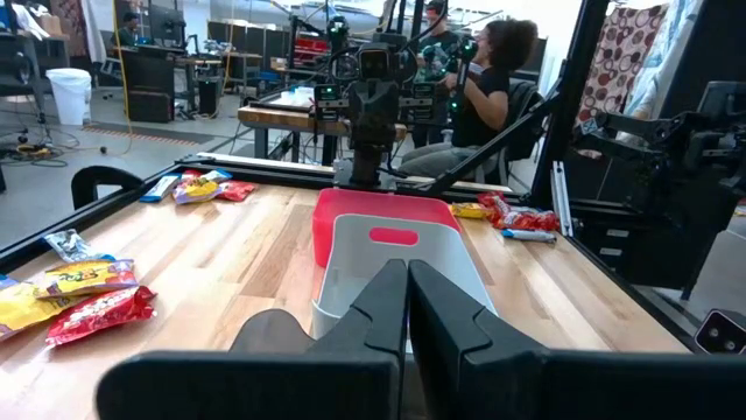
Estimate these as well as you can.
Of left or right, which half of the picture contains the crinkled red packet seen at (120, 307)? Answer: left
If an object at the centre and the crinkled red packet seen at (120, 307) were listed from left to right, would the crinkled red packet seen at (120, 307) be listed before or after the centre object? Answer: before
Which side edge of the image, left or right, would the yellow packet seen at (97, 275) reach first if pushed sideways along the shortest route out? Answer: left
